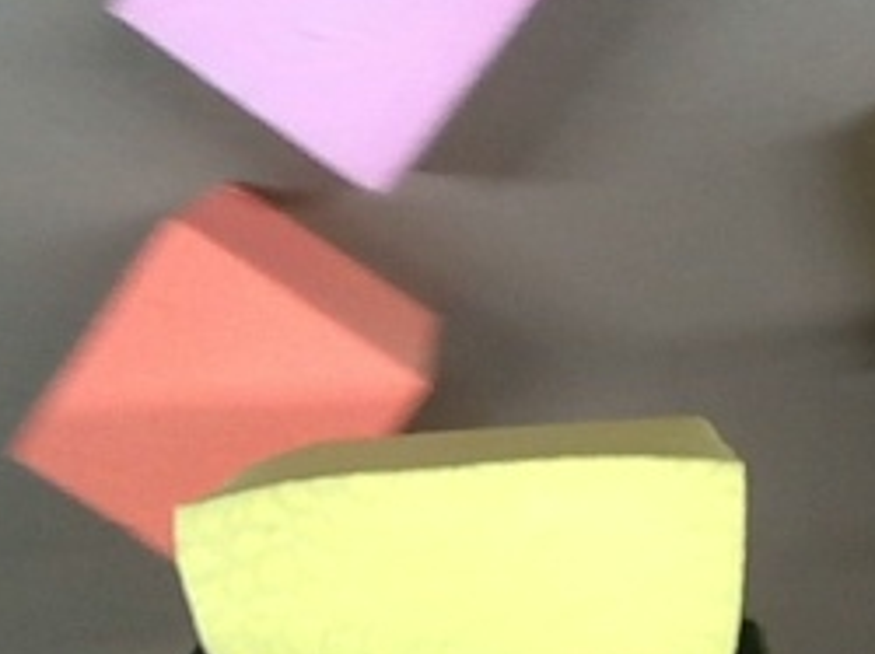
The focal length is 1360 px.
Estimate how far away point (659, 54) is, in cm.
32.4
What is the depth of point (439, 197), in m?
0.327
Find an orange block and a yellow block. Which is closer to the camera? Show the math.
Orange block: at (246, 340), depth ≈ 26.8 cm
Yellow block: at (470, 627), depth ≈ 13.7 cm
Depths: 13.7 < 26.8
Closer to the camera: yellow block
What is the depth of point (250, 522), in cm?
13.8
